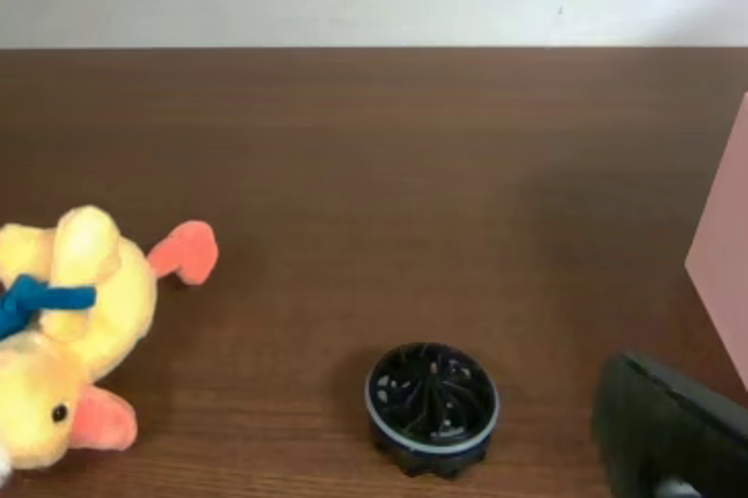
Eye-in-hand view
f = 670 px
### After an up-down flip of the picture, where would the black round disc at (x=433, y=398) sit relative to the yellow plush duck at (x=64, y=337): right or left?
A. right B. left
A

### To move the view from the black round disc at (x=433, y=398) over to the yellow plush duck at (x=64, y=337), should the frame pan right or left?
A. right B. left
B

